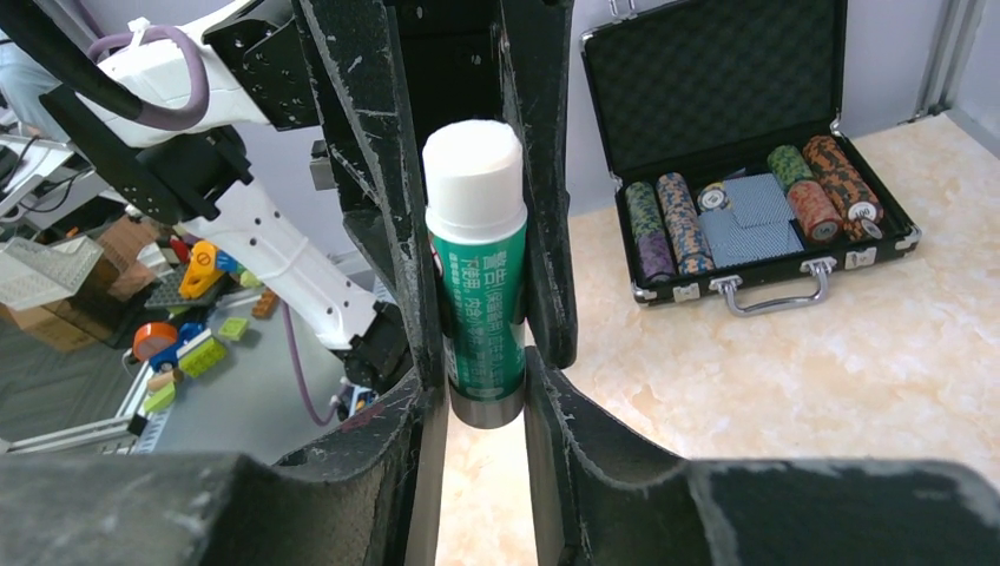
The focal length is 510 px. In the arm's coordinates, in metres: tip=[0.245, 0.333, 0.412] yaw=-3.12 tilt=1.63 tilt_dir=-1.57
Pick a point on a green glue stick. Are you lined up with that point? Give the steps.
Green glue stick: at (477, 212)
Spot straight below the gripper: (486, 356)
Error right in the picture ≈ 0.020 m
Error up in the picture ≈ -0.019 m (measured in the arm's xy plane; from this camera angle, the point appears above the landing spot)
Picture right, in the arm's axes = (cos(yaw), sin(yaw)) = (cos(-3.12), sin(-3.12)) = (-1.000, -0.022)
Picture up, in the arm's axes = (-sin(yaw), cos(yaw)) = (0.022, -1.000)
Move = error right * picture right + error up * picture up = 0.020 * (-1.000, -0.022) + (-0.019) * (0.022, -1.000) = (-0.020, 0.019) m
Goal = tip + move = (0.245, 0.333) + (-0.020, 0.019) = (0.225, 0.352) m
Length of the move = sqrt((-0.020)^2 + 0.019^2) = 0.028 m
Lined up (within 0.02 m)? 0.028 >= 0.02, so no
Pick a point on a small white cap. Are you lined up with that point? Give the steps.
Small white cap: at (473, 162)
Spot straight below the gripper: (486, 356)
Error right in the picture ≈ 0.022 m (measured in the arm's xy plane; from this camera angle, the point appears left of the landing spot)
Error up in the picture ≈ -0.017 m (measured in the arm's xy plane; from this camera angle, the point appears above the landing spot)
Picture right, in the arm's axes = (cos(yaw), sin(yaw)) = (cos(-3.12), sin(-3.12)) = (-1.000, -0.022)
Picture up, in the arm's axes = (-sin(yaw), cos(yaw)) = (0.022, -1.000)
Move = error right * picture right + error up * picture up = 0.022 * (-1.000, -0.022) + (-0.017) * (0.022, -1.000) = (-0.022, 0.017) m
Goal = tip + move = (0.245, 0.333) + (-0.022, 0.017) = (0.223, 0.350) m
Length of the move = sqrt((-0.022)^2 + 0.017^2) = 0.028 m
Lined up (within 0.02 m)? 0.028 >= 0.02, so no
